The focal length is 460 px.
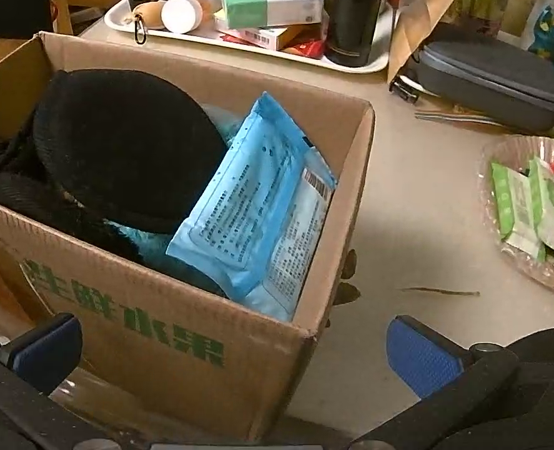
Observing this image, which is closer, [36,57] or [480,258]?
[36,57]

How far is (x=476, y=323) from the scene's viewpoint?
377 millimetres

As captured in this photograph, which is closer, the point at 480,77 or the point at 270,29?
the point at 480,77

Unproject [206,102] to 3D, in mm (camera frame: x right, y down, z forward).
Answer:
(-47, -83, 308)

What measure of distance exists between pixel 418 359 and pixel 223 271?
12.5cm

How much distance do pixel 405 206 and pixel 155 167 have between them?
299 mm

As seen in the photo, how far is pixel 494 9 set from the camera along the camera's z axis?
641 mm

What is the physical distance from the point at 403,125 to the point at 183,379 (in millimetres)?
430

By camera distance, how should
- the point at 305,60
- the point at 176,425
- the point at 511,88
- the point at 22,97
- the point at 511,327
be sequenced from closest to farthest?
the point at 176,425, the point at 22,97, the point at 511,327, the point at 511,88, the point at 305,60

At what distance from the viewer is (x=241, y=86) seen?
11.58 inches

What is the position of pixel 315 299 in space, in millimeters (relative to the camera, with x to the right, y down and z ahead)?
(16, 31, 196)

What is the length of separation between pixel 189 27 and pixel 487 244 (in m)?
0.475

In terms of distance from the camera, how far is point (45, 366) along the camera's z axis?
0.319 ft

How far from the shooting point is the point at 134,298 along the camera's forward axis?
7.57 inches

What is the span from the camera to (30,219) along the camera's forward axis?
186 millimetres

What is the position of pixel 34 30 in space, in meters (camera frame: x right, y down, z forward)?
(-0.458, -0.370, 0.752)

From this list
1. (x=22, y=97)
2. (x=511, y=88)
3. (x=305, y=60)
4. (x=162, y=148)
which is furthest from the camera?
(x=305, y=60)

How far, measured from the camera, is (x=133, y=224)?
0.700 ft

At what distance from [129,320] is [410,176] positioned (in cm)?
36.9

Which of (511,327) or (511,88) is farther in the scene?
(511,88)

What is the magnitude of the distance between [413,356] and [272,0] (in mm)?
560

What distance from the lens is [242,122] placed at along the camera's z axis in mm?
295

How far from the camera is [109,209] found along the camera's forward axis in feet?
0.688
